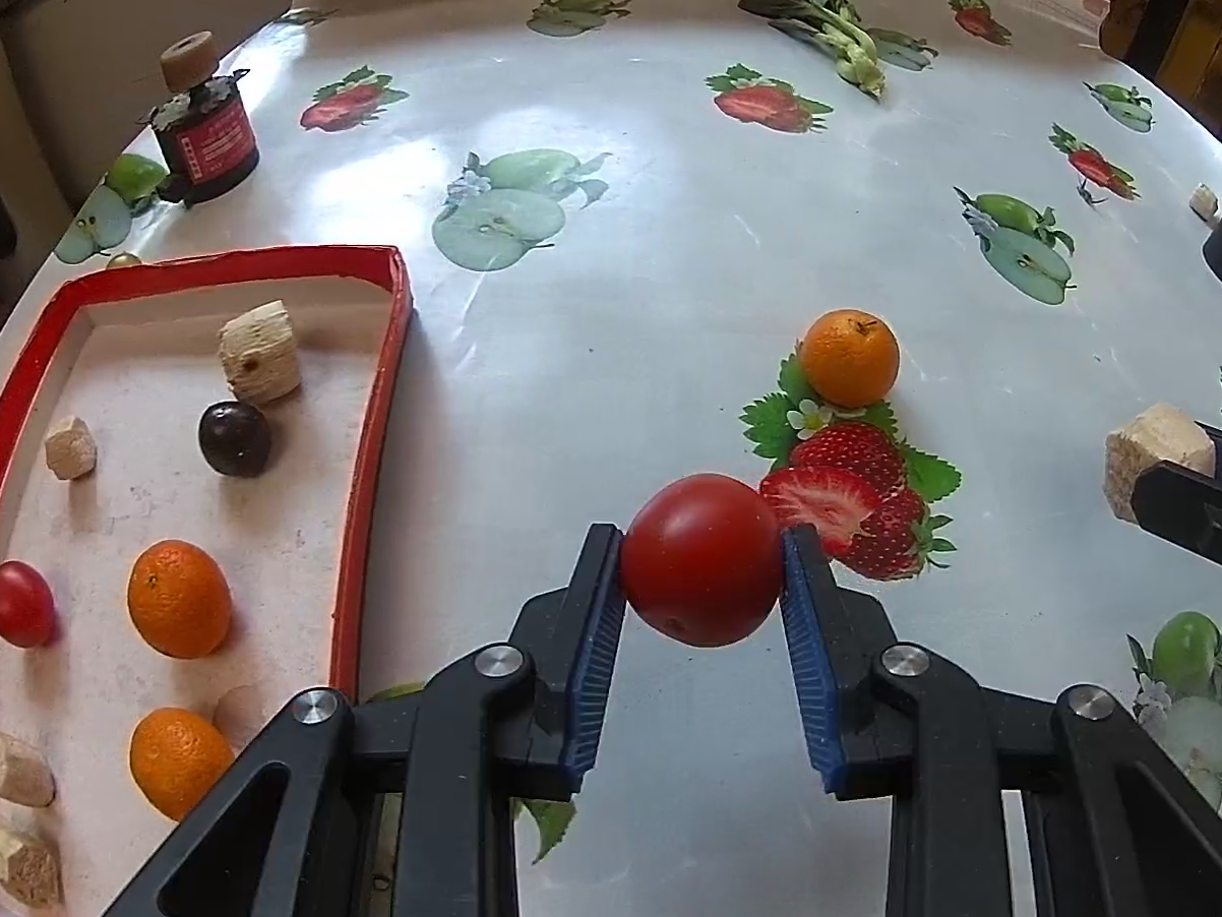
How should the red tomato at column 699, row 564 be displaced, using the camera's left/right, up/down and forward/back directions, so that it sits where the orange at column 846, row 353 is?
5.0 cm to the right, 4.1 cm up, 10.3 cm forward.

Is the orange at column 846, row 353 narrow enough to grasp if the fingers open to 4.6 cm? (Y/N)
Y.

